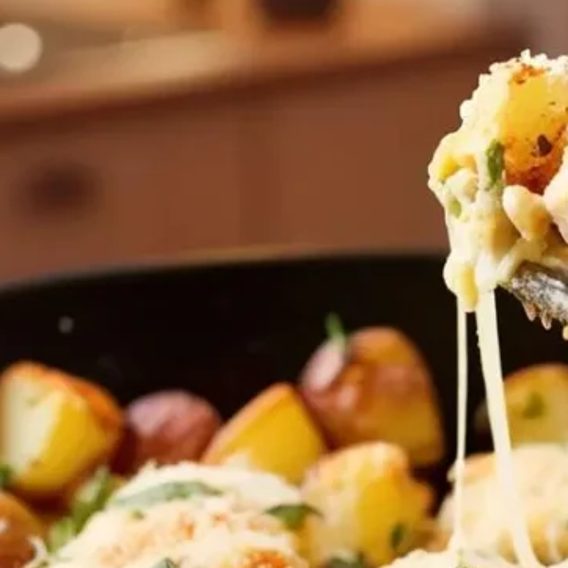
Determine the physical width of the melted cheese strand at (499, 422).
about 0.3 cm

What distance is the melted cheese strand at (499, 422) from the camera at?
about 64.7 cm

I'm curious how long the melted cheese strand at (499, 422) is.
about 5.5 cm

